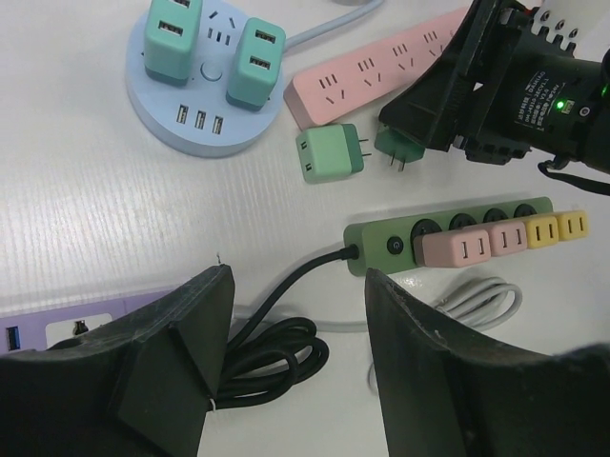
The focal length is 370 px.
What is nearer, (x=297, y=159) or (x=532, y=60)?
(x=532, y=60)

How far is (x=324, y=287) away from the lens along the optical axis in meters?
0.313

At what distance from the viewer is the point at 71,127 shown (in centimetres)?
24.5

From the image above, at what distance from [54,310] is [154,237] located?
0.247ft

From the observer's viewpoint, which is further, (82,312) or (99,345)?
(82,312)

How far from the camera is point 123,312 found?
0.224 metres

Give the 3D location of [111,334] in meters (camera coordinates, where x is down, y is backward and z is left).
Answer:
(0.022, -0.078, 0.042)

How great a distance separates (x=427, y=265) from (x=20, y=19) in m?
0.331

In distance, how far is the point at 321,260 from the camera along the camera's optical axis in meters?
0.299

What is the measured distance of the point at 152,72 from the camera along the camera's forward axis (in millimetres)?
234

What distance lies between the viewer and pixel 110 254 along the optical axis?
25.0cm

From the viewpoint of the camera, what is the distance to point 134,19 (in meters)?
0.266

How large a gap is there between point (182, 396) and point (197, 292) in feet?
0.094

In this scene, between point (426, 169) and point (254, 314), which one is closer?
point (254, 314)

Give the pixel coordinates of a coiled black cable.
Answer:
(277, 353)

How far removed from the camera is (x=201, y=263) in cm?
27.4

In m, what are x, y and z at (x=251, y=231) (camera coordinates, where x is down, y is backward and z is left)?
(0.000, -0.290, 0.045)

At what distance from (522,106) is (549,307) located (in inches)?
11.80
